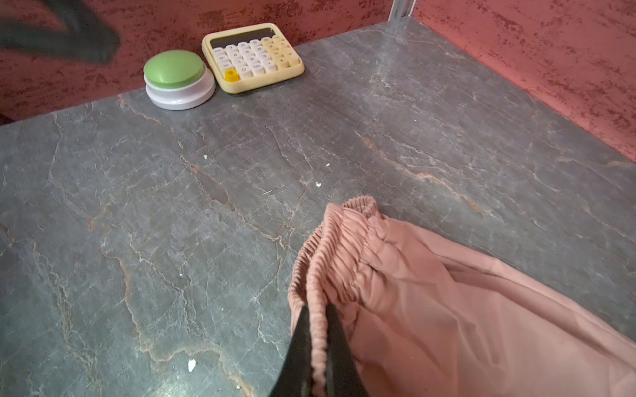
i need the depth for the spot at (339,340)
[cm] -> 7.2
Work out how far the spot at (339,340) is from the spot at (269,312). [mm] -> 132
